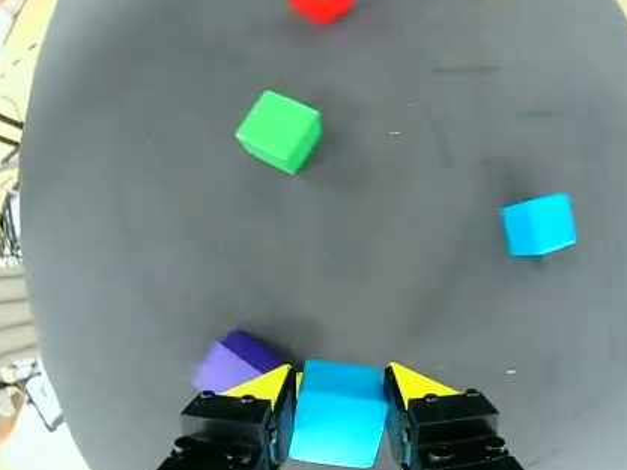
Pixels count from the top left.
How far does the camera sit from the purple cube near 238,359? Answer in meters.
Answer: 0.14m.
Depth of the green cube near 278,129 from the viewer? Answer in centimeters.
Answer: 14cm.
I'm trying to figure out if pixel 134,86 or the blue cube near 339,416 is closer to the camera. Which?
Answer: The blue cube near 339,416.
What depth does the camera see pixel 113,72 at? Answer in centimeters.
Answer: 19cm.
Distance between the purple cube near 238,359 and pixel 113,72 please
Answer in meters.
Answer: 0.23m.
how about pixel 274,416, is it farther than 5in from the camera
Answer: No.
